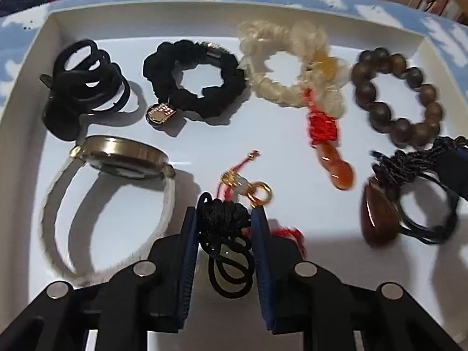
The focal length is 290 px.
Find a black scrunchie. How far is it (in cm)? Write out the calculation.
Location: (186, 53)
Edges: (144, 60), (241, 93)
Size in the image = sqrt((241 - 144)^2 + (93 - 60)^2) = 102 px
Actual size ≈ 6.4 cm
Depth = focal length * actual size / size in the image = 290 * 6.4 / 102 = 18.2 cm
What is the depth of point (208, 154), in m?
0.16
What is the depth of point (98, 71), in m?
0.14
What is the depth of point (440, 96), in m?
0.20
